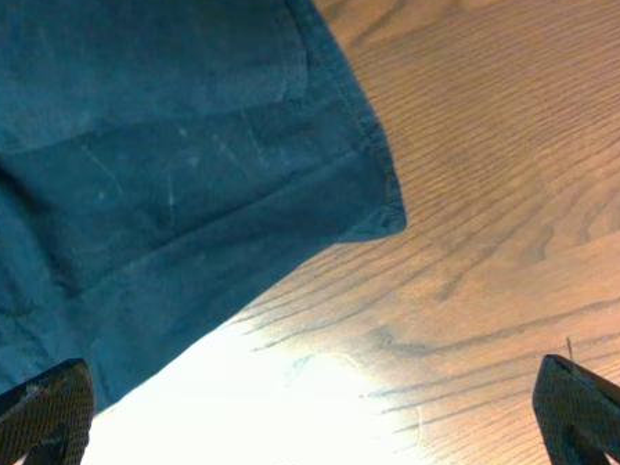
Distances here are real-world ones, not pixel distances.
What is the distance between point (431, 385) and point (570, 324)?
0.372 ft

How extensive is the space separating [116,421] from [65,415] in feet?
0.818

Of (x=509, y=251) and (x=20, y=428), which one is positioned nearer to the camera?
(x=20, y=428)

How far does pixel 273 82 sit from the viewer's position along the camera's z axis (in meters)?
0.283

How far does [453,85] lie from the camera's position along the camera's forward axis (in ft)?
0.969

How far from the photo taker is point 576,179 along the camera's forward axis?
31.4 cm

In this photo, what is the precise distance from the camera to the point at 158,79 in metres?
0.274

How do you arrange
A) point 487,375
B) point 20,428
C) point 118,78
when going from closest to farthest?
point 20,428, point 118,78, point 487,375

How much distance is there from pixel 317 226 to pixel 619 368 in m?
0.257

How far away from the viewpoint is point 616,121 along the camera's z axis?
12.24 inches

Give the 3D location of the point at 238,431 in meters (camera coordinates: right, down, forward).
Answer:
(-0.050, 0.138, 0.313)

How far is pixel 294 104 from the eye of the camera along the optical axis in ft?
0.938

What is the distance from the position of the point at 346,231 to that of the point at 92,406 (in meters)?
0.220

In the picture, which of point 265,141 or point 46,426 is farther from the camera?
point 265,141

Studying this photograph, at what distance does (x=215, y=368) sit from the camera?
12.01 inches

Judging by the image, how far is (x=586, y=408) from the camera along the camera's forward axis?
0.254ft

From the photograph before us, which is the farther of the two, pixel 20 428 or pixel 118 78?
pixel 118 78

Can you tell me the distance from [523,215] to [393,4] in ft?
0.548

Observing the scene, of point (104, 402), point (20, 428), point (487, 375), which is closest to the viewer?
point (20, 428)

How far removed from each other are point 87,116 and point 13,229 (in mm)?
85

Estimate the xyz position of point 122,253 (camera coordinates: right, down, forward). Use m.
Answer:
(-0.120, 0.014, 0.287)

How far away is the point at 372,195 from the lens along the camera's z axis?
11.79 inches

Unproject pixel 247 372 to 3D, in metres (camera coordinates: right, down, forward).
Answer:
(-0.043, 0.096, 0.308)
